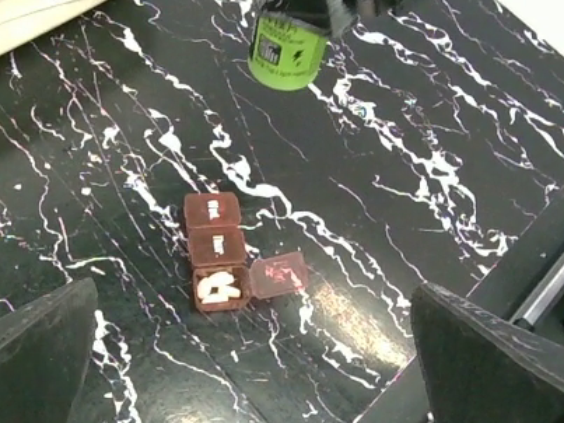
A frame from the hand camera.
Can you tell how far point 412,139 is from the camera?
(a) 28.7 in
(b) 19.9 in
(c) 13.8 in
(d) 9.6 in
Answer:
b
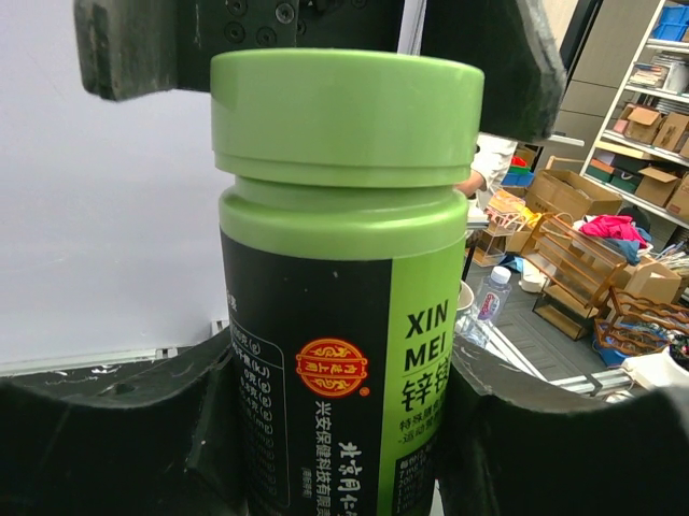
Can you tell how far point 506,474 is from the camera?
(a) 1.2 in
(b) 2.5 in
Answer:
b
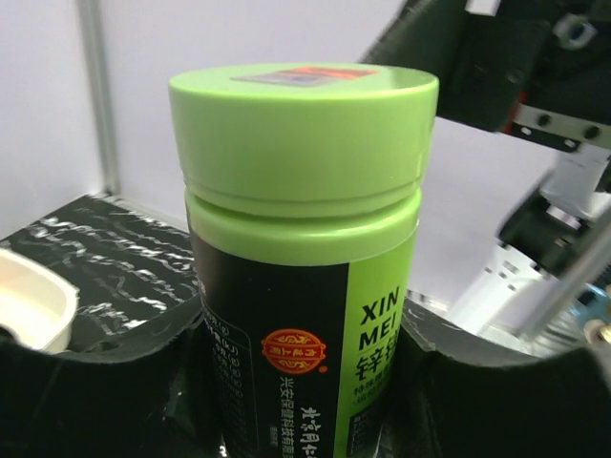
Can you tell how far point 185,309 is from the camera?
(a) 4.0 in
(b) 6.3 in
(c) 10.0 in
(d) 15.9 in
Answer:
a
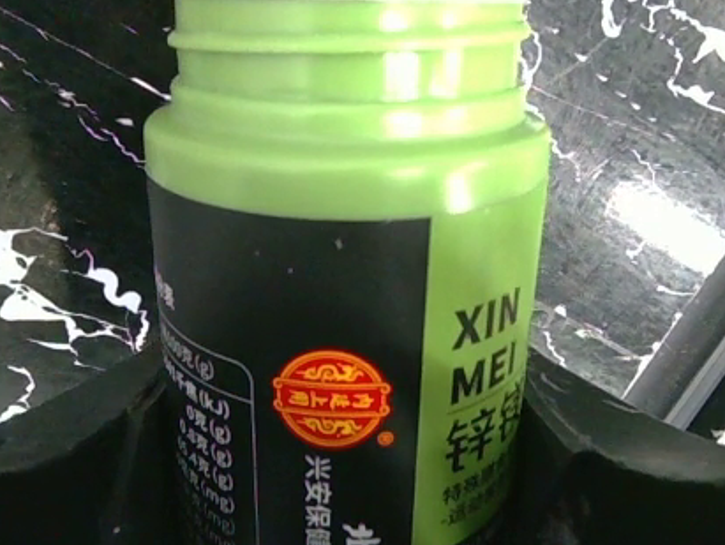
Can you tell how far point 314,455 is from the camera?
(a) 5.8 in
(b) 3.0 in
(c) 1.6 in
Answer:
b
